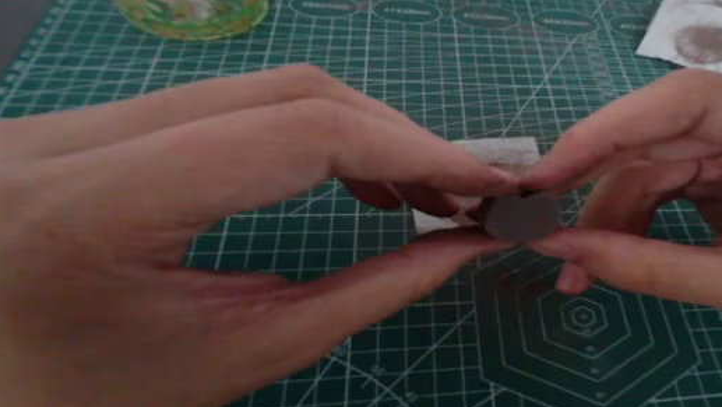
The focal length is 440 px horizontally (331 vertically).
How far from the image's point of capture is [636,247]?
10.1 centimetres

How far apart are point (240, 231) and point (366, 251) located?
3.2 centimetres

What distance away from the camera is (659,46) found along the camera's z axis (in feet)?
0.731

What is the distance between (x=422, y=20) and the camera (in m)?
0.252

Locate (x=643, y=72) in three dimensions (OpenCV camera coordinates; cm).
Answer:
(16.6, -10.4, 22.2)

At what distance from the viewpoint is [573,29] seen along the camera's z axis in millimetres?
243

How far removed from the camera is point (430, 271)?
0.358 ft

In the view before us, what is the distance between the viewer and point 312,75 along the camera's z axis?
0.311ft

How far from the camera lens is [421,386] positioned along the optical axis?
155mm

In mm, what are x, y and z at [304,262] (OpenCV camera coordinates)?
(-13, 20, 119)

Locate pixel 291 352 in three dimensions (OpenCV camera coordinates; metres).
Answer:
(-0.014, 0.043, 0.104)

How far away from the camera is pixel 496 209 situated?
10.6 cm

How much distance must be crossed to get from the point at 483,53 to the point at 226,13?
0.133 metres

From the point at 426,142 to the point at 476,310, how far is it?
0.111 metres

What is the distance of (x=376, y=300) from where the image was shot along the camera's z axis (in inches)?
4.27
